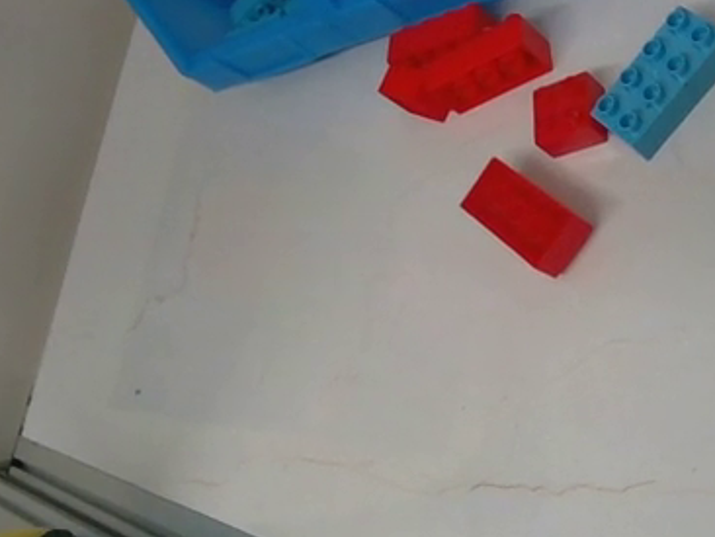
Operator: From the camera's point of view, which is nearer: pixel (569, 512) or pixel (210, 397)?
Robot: Pixel (569, 512)
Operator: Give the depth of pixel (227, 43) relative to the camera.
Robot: ~54.5 cm
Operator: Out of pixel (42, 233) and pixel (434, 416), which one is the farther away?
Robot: Pixel (42, 233)
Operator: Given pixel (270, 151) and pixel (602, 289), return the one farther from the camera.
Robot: Pixel (270, 151)
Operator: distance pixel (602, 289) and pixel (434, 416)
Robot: ~11.4 cm
